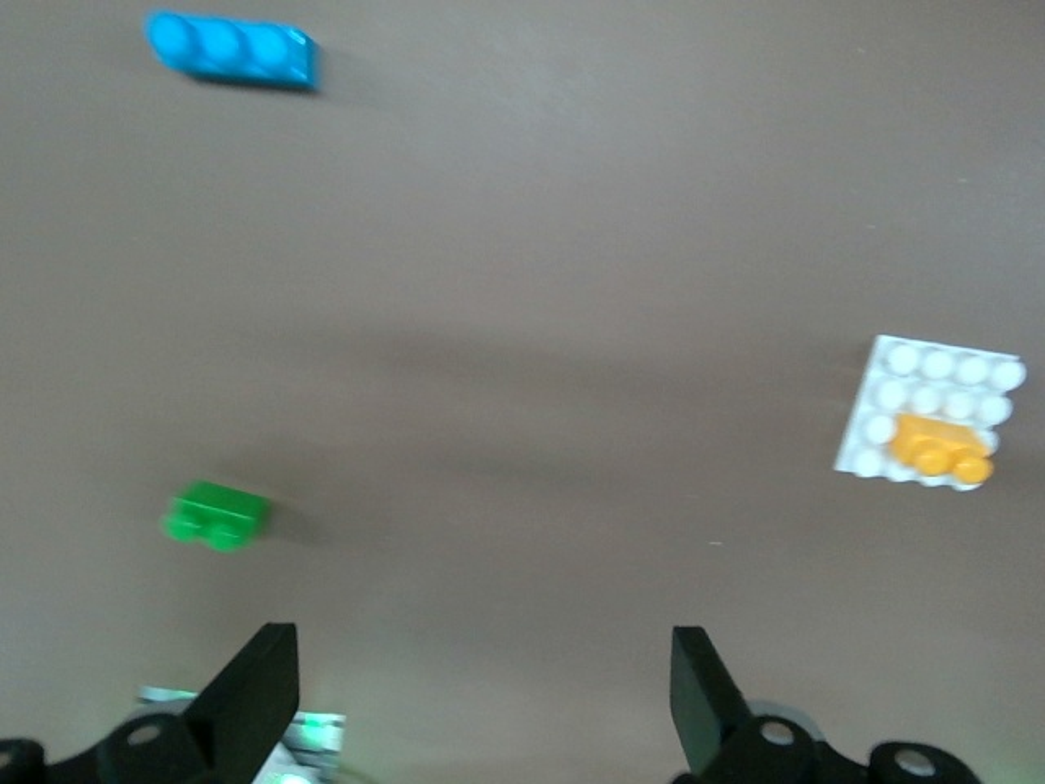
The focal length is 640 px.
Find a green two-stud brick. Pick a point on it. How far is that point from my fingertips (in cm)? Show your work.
Where the fingertips would meet: at (487, 638), depth: about 16.4 cm
Green two-stud brick: at (217, 515), depth: about 52.4 cm
Ahead = object depth - fingertip depth = 52.4 - 16.4 = 36.0 cm
Right of the fingertips: about -24.7 cm
Down from the fingertips: about 3.4 cm
Straight-line distance = sqrt(ahead^2 + right^2 + down^2) = sqrt(36.0^2 + (-24.7)^2 + 3.4^2) = 43.8 cm
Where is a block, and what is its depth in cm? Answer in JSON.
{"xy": [942, 449], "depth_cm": 50.8}
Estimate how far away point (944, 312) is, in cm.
53.7
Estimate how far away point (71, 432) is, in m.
0.540
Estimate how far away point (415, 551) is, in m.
0.587
